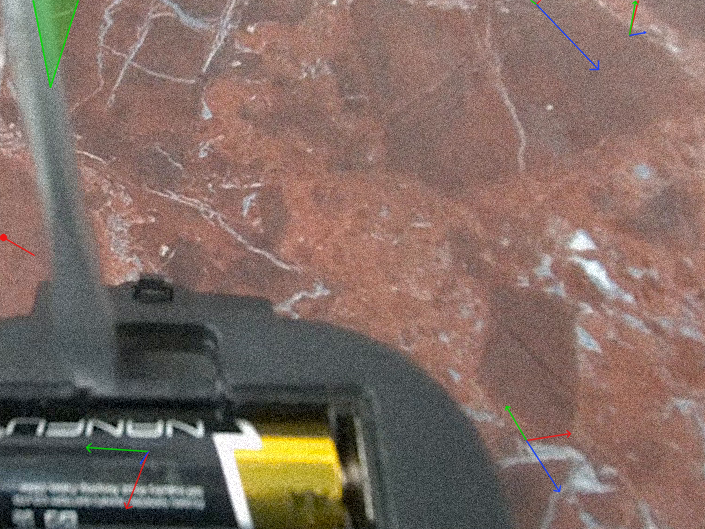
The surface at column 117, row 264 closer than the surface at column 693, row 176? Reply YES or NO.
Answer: YES
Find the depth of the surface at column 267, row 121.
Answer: approx. 7.1 inches
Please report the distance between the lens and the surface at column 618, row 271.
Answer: approx. 7.0 inches
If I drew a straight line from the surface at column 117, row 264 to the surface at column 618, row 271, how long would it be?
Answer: approx. 4.7 inches
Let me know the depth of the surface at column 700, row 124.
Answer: approx. 8.3 inches
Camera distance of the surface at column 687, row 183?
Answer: approx. 7.8 inches
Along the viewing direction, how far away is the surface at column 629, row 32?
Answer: approx. 8.9 inches
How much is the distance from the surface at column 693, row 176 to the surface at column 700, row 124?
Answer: approx. 0.8 inches
